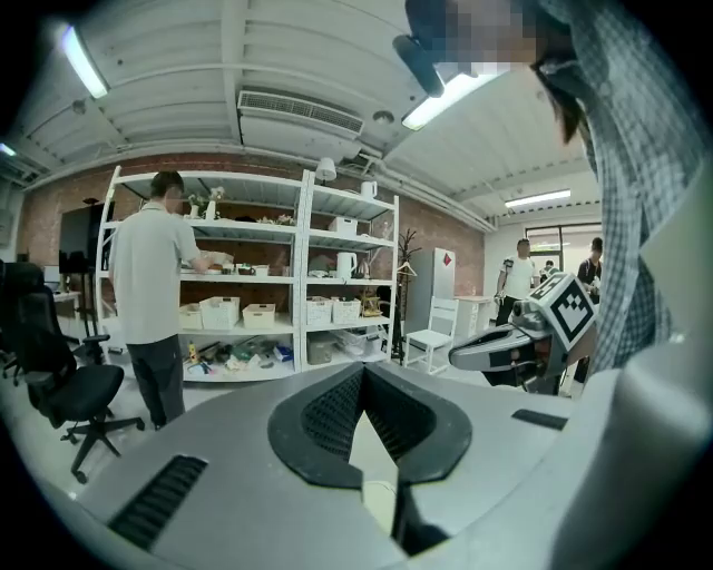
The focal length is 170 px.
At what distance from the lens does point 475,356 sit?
0.563ft

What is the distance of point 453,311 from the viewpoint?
5.845 feet

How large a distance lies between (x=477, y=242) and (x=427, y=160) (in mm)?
2948

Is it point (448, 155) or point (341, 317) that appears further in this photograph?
point (448, 155)

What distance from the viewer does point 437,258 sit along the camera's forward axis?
2.250 meters

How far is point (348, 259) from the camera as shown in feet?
5.374

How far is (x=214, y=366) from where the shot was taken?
1.157 meters

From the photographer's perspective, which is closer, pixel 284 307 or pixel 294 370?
pixel 294 370

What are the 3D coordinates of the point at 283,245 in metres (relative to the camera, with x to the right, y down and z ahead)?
(-0.916, -0.462, 1.852)

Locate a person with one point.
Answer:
[152, 301]

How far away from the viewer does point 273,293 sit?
1844mm

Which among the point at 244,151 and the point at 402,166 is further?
the point at 402,166

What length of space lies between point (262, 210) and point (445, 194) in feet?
11.305

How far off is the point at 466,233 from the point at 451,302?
287.3cm

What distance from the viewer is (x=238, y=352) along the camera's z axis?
1.361m

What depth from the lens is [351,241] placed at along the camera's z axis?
1.633 meters

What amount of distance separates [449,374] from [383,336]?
0.916 meters

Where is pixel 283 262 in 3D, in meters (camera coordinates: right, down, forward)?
(-0.920, -0.266, 1.877)
